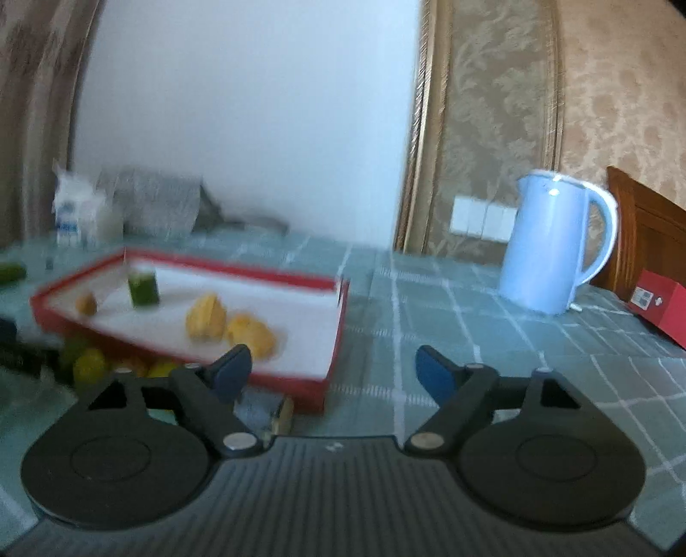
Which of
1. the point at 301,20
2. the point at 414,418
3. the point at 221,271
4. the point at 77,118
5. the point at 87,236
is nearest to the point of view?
the point at 414,418

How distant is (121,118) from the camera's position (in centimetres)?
85.2

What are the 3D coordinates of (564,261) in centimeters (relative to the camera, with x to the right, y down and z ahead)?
(38.7, -1.7, 43.4)

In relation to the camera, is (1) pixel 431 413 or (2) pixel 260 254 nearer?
(1) pixel 431 413

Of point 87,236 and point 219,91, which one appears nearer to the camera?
point 87,236

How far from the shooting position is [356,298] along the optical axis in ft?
1.42

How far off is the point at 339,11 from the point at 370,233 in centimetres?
67.6

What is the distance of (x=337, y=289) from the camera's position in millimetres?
387

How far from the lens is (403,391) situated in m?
0.25

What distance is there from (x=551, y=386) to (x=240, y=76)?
0.99 metres

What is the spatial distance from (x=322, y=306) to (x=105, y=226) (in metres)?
0.46

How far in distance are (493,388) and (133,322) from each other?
0.32 meters

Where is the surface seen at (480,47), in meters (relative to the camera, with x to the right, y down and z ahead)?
(0.380, -0.578, 0.608)

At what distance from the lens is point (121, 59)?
788 millimetres

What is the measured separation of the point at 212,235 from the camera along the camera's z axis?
2.114 ft

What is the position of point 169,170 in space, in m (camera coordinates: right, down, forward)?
(-0.521, -0.321, 0.886)

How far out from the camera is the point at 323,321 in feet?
1.14

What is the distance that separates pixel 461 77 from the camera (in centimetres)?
64.2

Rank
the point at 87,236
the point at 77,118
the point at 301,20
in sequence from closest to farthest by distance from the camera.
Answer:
the point at 87,236 → the point at 301,20 → the point at 77,118

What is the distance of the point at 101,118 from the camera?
85.8 centimetres

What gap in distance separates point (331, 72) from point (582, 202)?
2.301ft

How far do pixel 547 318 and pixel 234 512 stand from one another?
1.782ft

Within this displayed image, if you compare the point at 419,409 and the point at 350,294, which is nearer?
the point at 419,409
